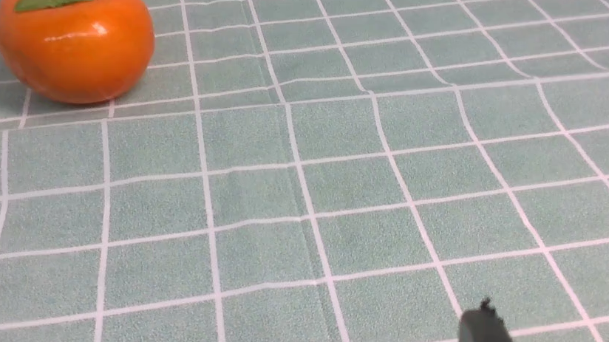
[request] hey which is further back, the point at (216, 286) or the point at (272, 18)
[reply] point at (272, 18)
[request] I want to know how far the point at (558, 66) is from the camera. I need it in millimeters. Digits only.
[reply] 401
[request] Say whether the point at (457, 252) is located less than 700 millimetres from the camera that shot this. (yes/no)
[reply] Yes.
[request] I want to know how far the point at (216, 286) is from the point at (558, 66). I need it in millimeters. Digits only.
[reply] 250
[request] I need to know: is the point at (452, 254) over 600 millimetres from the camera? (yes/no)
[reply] No.
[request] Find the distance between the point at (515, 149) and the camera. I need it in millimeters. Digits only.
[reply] 339
